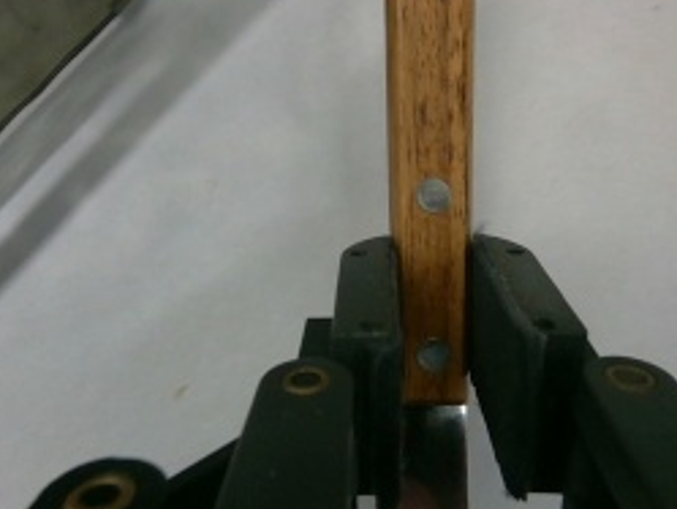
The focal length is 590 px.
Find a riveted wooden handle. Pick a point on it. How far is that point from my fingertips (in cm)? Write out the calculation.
Where the fingertips would meet: at (433, 284), depth ~ 11.4 cm
Riveted wooden handle: at (436, 249), depth ~ 8.9 cm
Forward = object depth - fingertip depth = 8.9 - 11.4 = -2.5 cm
Right of the fingertips ~ -0.2 cm
Down from the fingertips ~ -0.7 cm
Distance = sqrt(forward**2 + right**2 + down**2) = sqrt((-2.5)**2 + (-0.2)**2 + (-0.7)**2) = 2.6 cm
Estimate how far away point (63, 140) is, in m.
0.135
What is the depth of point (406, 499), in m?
0.089
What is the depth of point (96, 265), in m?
0.131
